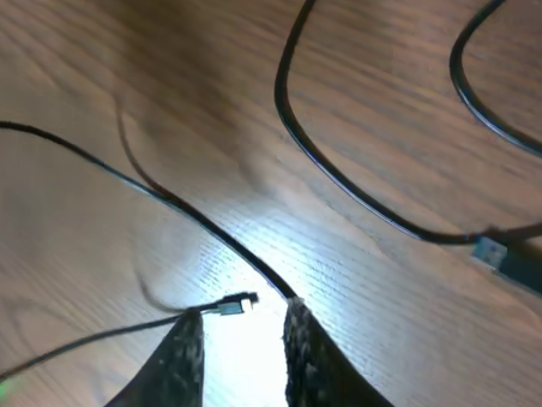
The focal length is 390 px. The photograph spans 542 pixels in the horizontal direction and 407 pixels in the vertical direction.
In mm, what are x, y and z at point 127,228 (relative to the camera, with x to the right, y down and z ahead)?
(-109, 19, 287)

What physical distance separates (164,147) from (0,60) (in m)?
0.177

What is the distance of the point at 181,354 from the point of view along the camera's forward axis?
0.071 metres

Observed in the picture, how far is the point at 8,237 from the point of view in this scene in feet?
1.098

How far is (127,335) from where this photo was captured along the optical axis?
0.304 meters

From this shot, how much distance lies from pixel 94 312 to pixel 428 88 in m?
0.293

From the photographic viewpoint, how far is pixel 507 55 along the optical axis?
195 mm

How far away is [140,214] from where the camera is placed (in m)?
0.280

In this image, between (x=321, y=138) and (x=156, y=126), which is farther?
(x=156, y=126)

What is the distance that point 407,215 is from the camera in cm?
22.1

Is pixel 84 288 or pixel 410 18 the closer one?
pixel 410 18

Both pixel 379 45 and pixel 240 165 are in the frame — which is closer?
pixel 379 45

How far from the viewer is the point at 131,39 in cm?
26.0

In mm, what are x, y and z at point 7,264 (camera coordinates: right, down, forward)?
(-247, 58, 341)

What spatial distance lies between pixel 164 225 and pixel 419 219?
0.166 metres

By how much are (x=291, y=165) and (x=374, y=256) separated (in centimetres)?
7.2

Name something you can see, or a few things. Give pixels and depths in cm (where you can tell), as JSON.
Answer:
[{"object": "black cable", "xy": [216, 235]}, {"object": "larger plug", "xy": [509, 257], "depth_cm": 20.6}, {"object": "small plug", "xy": [239, 305], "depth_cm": 26.4}]

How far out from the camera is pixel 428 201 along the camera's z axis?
21.6 centimetres
